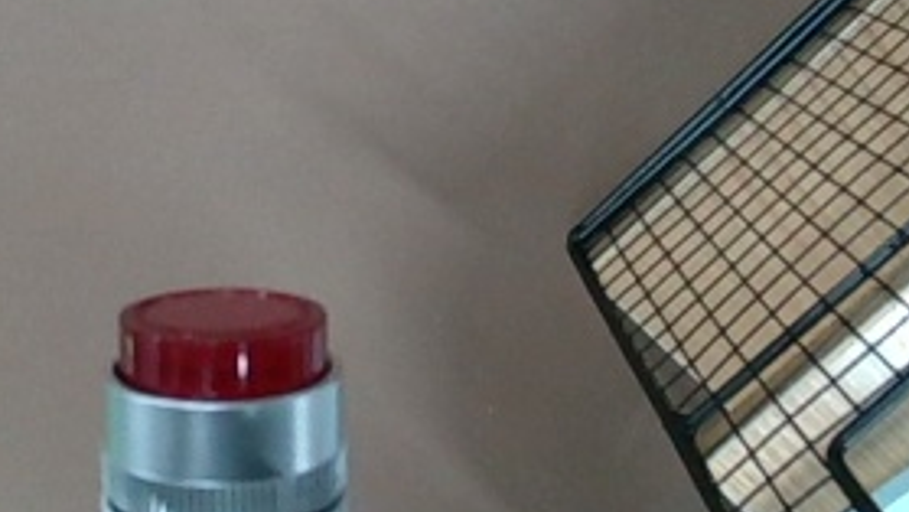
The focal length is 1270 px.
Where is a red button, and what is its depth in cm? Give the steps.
Pixel: (190, 340)
Edges: (122, 344), (327, 344)
Size in the image = 327 − 122 = 205 px
Physical size ≈ 2.2 cm
Distance = focal length × physical size / size in the image = 1270 × 2.2 / 205 = 13.6 cm
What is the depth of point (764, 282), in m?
0.36
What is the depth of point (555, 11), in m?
0.46
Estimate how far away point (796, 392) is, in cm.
32.1
